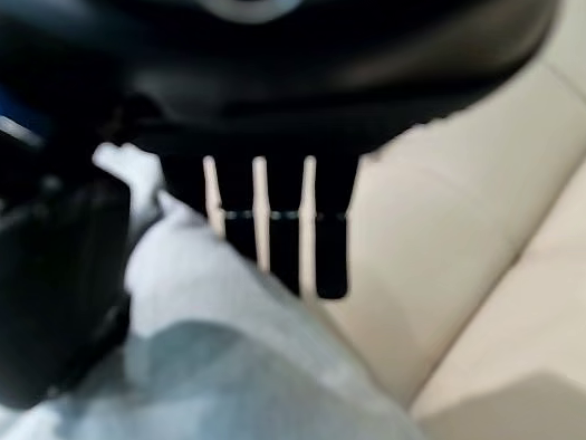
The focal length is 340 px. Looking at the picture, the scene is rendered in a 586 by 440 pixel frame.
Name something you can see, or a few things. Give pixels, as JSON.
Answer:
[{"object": "cushion", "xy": [224, 397]}]

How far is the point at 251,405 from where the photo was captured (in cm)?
9.9

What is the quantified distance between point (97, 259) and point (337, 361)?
3.16 inches

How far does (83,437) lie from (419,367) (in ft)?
0.995

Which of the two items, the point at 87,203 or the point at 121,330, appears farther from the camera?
the point at 121,330

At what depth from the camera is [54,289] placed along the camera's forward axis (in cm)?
7.2

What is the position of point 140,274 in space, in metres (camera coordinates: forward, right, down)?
(0.126, -0.059, 0.021)

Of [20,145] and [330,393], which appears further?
[330,393]

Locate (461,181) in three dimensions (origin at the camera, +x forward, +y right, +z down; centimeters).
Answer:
(37.6, 18.3, -4.2)

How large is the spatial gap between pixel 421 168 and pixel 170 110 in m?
0.364

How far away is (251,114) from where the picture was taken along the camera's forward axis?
0.201 ft

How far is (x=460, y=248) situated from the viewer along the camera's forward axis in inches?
13.92

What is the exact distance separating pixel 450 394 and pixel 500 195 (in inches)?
8.25

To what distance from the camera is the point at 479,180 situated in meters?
0.375

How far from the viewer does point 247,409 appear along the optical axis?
98 millimetres

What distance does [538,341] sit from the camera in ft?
0.999

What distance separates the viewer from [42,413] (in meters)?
0.090

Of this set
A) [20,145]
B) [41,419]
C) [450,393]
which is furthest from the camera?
[450,393]
